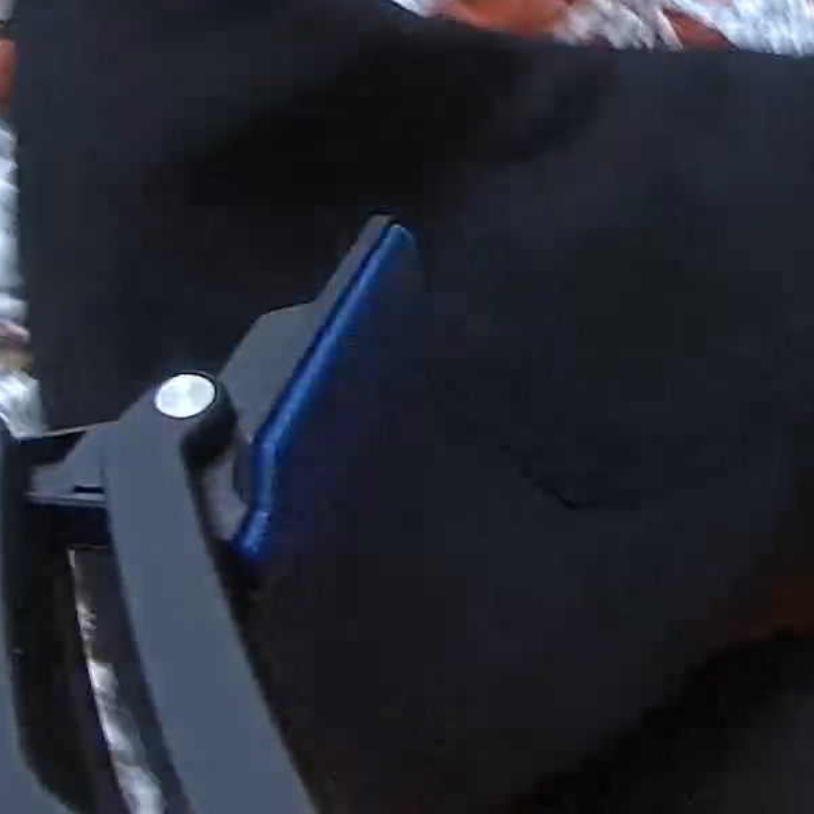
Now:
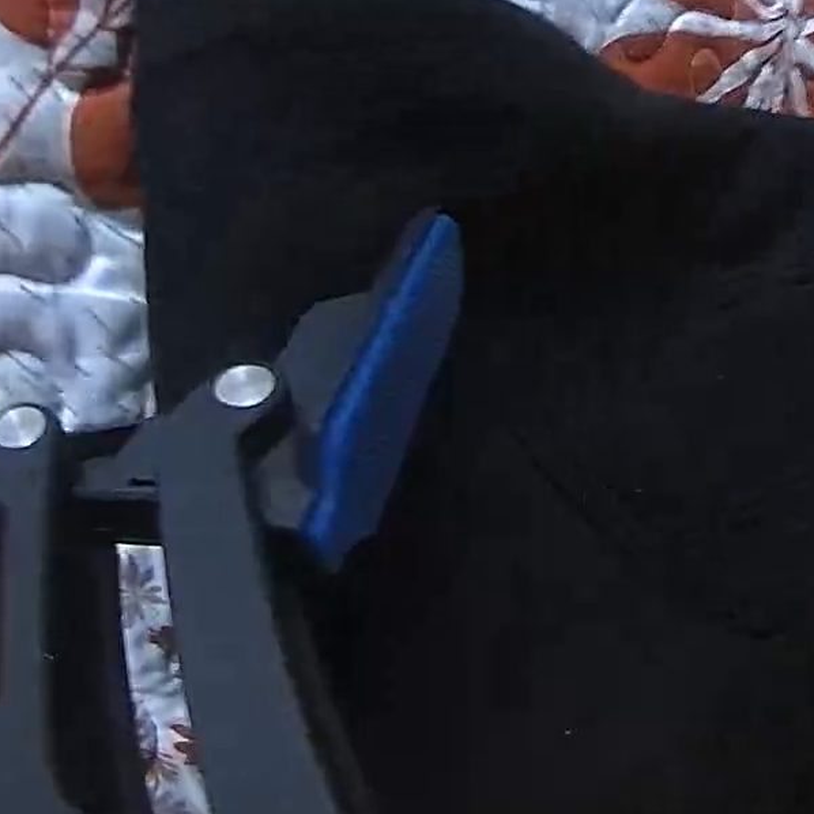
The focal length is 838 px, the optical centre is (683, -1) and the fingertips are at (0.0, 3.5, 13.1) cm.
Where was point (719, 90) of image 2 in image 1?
[574, 31]
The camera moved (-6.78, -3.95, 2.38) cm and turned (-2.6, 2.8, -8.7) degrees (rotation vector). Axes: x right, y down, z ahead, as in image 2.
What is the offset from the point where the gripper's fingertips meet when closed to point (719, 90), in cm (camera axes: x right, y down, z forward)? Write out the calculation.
Same point in image 1: (574, 31)
Lens distortion: small
Without the rotation = (574, 31) rotated by (2.6, -2.8, 8.7) degrees = (532, -27)
Shift in x = 532 - 719 = -187 px
Pixels from centre = 532 - 683 = -151 px
Depth = (focal length * move right - pixels from centre * move ahead) / shift = (838 * (-6.78) - (-151) * 2.38) / (-187) = (-5681.64 - (-359.38)) / (-187) = -5322.26 / (-187) = 28.5 cm
Right of the camera = (x - centre x) * depth / focal length = (719 - 683) * 28.5 / 838 = 1.2 cm
Down from the camera = (y - centre y) * depth / focal length = (90 - (-1)) * 28.5 / 838 = 3.1 cm
From the fingertips = (right, down, depth) - fingertips = (1.2, 3.1, 28.5) - (0.0, 3.5, 13.1) = (1.2, -0.4, 15.4) cm
Between the fingers? no
